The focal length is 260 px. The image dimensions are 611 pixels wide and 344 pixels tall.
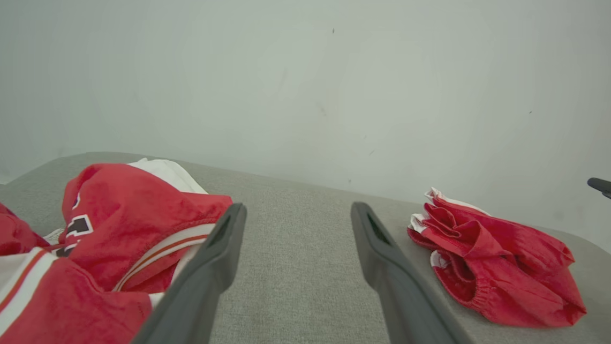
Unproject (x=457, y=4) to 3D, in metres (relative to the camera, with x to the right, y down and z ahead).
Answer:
(0.328, -0.363, 0.590)

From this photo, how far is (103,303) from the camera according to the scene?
0.124 metres

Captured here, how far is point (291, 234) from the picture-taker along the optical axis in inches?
11.29

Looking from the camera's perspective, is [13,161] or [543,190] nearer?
[13,161]

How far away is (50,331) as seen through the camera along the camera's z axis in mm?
113

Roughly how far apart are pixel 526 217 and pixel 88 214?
1100 millimetres

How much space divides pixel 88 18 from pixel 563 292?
853mm

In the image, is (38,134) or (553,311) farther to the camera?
(38,134)

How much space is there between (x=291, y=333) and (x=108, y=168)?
0.178 m

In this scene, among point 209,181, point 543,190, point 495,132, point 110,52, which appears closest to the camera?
point 209,181

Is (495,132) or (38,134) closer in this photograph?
(38,134)

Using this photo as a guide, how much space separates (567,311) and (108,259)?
1.312ft

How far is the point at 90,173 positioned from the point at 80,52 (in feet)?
1.777

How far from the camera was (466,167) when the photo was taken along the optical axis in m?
0.746

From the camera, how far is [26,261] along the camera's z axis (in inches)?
4.79

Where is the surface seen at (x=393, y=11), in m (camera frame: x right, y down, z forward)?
(0.186, -0.341, 0.580)

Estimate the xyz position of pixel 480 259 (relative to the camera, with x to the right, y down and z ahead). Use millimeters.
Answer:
(164, 82, 244)

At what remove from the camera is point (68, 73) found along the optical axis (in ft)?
1.770

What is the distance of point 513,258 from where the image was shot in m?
0.247

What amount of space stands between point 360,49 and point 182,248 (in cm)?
56.4

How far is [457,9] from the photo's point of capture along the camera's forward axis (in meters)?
0.594

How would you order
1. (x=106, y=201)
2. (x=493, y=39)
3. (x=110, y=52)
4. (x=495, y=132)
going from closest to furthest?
(x=106, y=201), (x=110, y=52), (x=493, y=39), (x=495, y=132)

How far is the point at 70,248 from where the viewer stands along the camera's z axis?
0.147 metres
